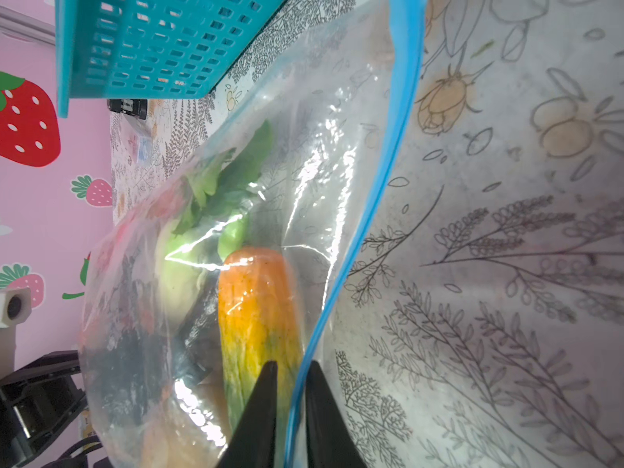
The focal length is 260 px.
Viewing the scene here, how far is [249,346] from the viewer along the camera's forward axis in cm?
11.7

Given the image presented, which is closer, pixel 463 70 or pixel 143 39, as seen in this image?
pixel 463 70

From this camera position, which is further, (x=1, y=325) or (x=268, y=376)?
(x=1, y=325)

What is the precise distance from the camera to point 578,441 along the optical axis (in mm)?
85

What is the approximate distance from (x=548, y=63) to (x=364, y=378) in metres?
0.133

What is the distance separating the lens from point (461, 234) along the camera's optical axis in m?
0.103

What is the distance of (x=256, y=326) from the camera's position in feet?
0.388

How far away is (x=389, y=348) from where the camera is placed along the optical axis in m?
0.123

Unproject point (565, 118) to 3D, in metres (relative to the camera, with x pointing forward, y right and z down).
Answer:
(0.084, 0.075, -0.032)

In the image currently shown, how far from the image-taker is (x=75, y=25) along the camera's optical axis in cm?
11.7

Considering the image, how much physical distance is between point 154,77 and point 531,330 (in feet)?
0.813

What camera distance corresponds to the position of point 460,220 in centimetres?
10.3

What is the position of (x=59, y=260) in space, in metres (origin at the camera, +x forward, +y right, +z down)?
(0.553, -0.578, 0.056)

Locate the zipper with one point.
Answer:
(406, 61)

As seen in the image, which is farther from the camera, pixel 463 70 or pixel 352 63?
pixel 352 63

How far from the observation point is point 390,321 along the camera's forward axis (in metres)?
0.123

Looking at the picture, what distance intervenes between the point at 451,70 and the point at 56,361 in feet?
1.242

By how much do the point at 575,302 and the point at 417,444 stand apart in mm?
79
